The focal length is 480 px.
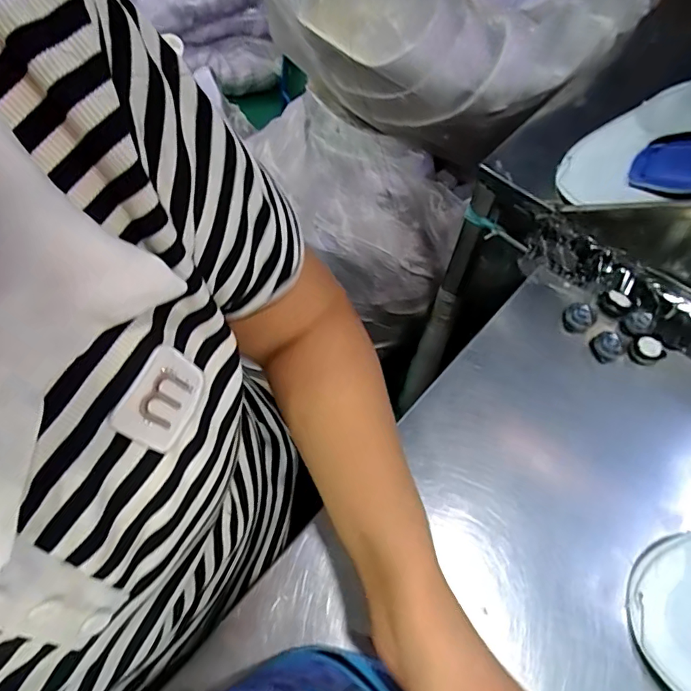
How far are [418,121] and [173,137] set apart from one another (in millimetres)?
483

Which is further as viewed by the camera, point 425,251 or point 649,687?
point 425,251

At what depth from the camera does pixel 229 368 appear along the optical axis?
0.242 meters

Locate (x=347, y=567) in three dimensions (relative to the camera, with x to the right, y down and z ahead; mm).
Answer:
(2, 173, 378)

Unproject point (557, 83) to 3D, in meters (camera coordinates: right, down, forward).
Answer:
(0.278, -0.345, 0.637)

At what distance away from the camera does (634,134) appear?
0.522 m

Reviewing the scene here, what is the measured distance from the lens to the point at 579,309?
0.471m

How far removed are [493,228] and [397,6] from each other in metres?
0.271

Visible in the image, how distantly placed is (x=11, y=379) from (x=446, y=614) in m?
0.229

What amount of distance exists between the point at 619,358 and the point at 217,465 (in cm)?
39.2

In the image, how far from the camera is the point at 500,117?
2.126 feet

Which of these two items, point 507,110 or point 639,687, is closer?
point 639,687

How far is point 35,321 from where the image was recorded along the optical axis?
169mm

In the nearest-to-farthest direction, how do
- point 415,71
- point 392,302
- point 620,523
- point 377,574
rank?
point 377,574 → point 620,523 → point 415,71 → point 392,302

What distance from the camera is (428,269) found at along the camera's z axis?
0.752 m

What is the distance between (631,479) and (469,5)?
0.588 m

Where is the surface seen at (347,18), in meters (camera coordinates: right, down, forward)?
(0.003, -0.390, 0.578)

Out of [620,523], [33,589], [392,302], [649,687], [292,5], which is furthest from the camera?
[392,302]

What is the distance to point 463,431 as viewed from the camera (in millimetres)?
423

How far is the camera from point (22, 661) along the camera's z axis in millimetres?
192

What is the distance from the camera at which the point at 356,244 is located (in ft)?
2.409

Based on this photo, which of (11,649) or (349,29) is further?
(349,29)

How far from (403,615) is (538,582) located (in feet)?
0.552
